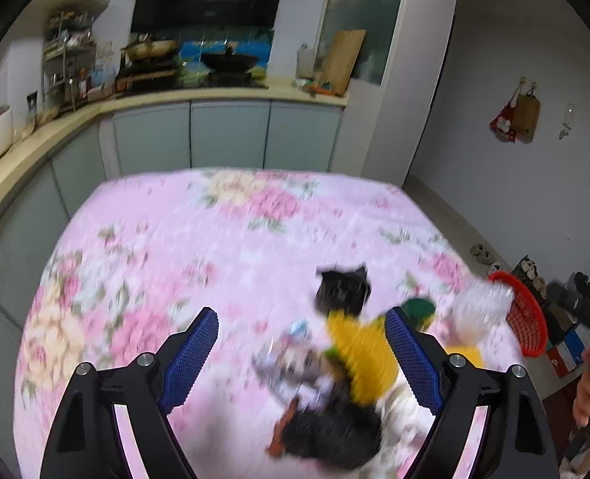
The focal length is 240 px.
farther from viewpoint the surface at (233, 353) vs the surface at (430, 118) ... The surface at (430, 118).
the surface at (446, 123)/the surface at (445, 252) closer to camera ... The surface at (445, 252).
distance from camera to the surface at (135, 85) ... 886 mm.
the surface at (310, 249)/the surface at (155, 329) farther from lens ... The surface at (310, 249).
